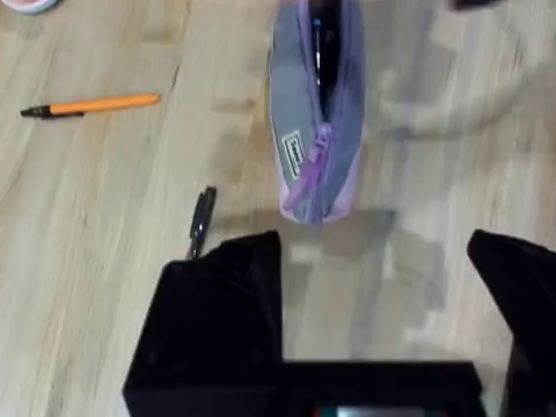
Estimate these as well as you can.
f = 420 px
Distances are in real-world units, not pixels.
The point at (280, 66) and the point at (100, 379) sit about 34.6 cm from each other.
The point at (423, 231) is at a depth of 40.9 cm.
The image puts the point at (202, 81) at a depth of 43.9 cm.
The Euclidean distance from the point at (524, 177) to the point at (423, 231) measures 11.0 cm.
The 3D distance between the point at (213, 64) and the point at (202, 81) comes to 2.2 cm.
From the look of it, the point at (213, 64) is 44.0 cm from the camera.
